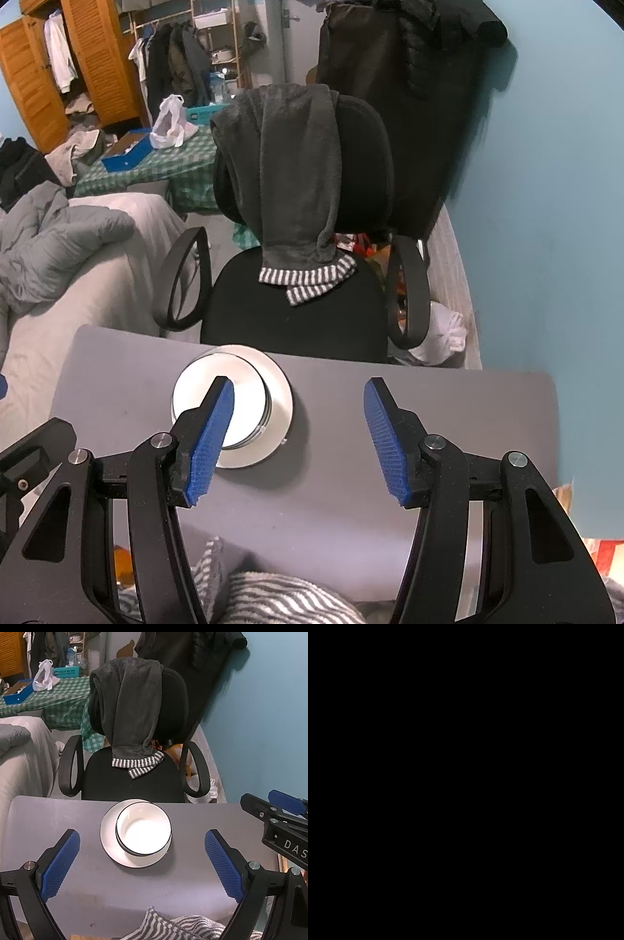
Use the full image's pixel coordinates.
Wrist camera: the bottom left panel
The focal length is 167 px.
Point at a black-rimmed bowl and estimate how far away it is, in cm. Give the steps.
Position in the image: (144, 832)
Edge pixels: (115, 832), (171, 825)
Span in the image = sqrt((171 - 115)**2 + (832 - 825)**2) = 56 px
True span ~ 11.2 cm
Depth = focal length * true span / span in the image = 167 * 11.2 / 56 = 33.4 cm
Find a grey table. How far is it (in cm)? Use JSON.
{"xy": [40, 818], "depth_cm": 40.1}
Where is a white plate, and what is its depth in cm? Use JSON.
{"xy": [110, 845], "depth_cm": 37.6}
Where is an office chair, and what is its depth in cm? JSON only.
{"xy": [134, 777], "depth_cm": 77.7}
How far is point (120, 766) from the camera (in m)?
0.79
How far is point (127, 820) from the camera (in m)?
0.33
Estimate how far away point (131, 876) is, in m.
0.38
